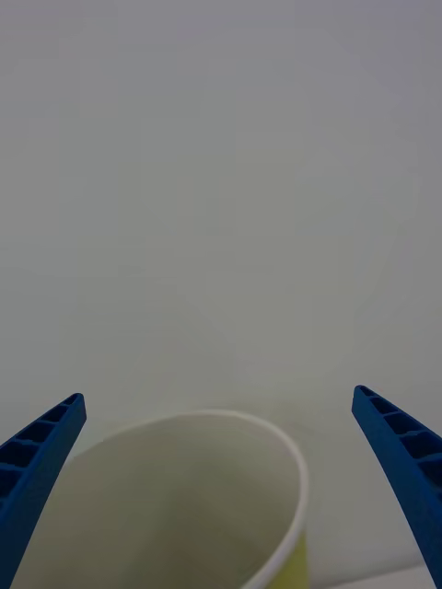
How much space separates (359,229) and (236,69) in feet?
0.586

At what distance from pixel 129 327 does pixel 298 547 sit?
0.203 m

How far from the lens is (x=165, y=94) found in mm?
311

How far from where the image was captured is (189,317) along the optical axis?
31.8cm

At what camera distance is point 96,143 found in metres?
0.308

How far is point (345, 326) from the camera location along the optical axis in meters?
0.336

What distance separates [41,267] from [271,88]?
25.3cm

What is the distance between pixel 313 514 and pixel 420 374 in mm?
183

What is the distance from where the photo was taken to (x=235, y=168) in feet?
1.027

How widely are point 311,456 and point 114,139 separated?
1.150 feet

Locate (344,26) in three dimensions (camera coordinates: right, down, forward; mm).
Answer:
(110, -237, 315)

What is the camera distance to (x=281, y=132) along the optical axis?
12.48 inches

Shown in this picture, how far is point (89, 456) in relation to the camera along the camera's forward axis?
0.988ft

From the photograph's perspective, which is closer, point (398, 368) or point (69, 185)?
point (69, 185)

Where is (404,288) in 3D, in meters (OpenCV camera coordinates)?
(0.173, -0.006, 0.336)

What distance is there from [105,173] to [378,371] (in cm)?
31.0

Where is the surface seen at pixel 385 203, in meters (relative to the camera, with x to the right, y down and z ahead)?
(0.152, -0.084, 0.329)

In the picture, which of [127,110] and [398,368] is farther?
[398,368]

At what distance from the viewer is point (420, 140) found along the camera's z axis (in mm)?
324

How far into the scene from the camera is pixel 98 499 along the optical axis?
30.0cm
